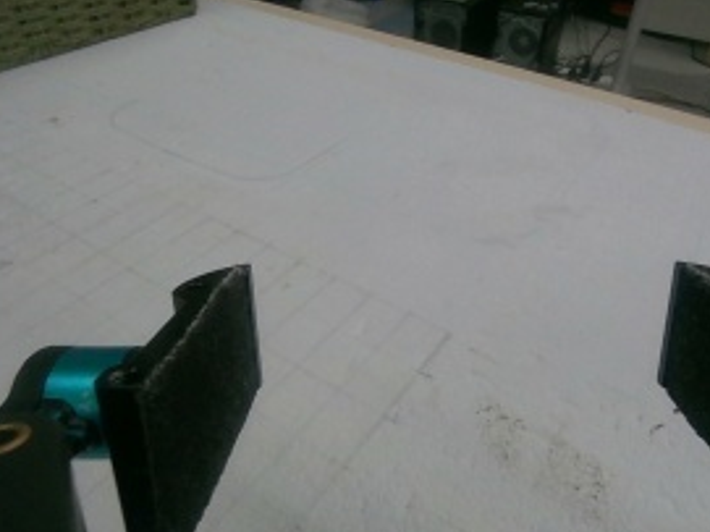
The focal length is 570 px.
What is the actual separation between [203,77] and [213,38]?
0.279 feet

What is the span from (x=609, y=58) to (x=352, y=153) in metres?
2.240

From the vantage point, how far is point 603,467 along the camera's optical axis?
18.0 centimetres

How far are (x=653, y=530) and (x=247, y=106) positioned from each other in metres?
0.334

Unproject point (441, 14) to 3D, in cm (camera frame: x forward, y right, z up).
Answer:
(161.5, 24.8, 71.6)

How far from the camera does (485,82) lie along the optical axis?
1.389 feet

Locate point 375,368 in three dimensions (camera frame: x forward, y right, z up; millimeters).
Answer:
(215, 8, -39)

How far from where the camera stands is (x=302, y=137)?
0.354 m

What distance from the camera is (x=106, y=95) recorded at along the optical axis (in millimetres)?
401

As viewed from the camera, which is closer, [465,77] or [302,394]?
[302,394]

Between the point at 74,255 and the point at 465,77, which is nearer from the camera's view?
the point at 74,255

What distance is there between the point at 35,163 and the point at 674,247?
0.344 metres

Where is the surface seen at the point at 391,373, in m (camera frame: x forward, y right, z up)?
(0.213, 0.014, -0.040)

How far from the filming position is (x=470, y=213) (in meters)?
0.292

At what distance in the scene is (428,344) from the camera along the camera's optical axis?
22.4 cm

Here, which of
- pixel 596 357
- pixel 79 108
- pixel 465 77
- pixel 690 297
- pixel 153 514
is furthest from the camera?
pixel 465 77

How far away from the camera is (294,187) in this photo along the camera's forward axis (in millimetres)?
311

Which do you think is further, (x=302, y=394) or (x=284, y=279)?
(x=284, y=279)

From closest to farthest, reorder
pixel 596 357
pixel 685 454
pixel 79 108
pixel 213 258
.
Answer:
pixel 685 454, pixel 596 357, pixel 213 258, pixel 79 108

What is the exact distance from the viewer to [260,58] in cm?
45.5

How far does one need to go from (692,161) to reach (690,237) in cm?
8.7

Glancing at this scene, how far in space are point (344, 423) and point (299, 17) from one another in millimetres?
446

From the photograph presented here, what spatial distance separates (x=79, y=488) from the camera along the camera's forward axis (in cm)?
18.1
